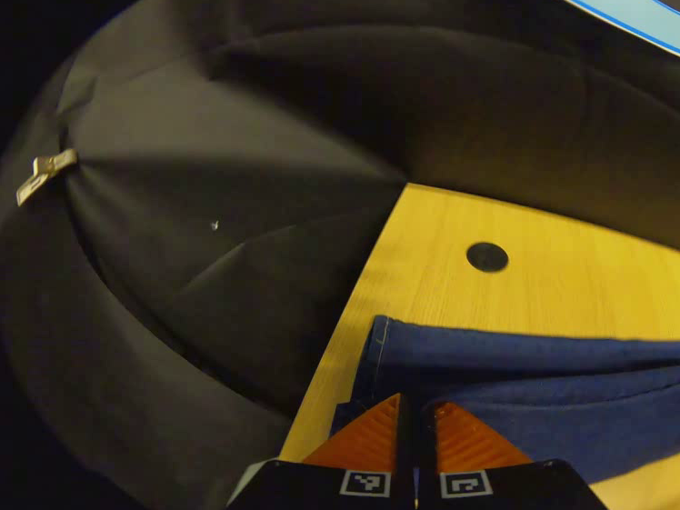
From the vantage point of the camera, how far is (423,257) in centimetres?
33.1

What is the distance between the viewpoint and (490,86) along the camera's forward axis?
0.694ft

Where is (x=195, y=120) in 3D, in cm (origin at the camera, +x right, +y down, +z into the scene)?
(-19.6, -18.5, 29.8)

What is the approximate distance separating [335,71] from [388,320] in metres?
0.305

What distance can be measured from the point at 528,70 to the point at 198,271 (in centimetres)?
50.2

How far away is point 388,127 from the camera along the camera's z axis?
32.1 cm

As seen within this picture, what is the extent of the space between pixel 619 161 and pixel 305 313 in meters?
0.509

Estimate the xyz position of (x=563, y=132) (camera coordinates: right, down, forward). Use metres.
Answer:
(0.221, -0.154, 0.212)

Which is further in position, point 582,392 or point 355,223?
point 355,223

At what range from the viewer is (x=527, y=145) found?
0.254m

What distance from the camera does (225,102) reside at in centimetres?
29.9

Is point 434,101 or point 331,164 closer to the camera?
point 434,101

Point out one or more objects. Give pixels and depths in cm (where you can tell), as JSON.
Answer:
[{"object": "small pale clip", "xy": [45, 175]}, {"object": "wooden tabletop", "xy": [565, 281], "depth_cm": 26.9}, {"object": "blue jeans", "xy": [565, 385], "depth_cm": 17.3}]

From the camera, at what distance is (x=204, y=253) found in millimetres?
411

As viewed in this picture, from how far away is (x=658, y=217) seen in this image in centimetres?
21.5

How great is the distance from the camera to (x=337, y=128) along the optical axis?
345 mm
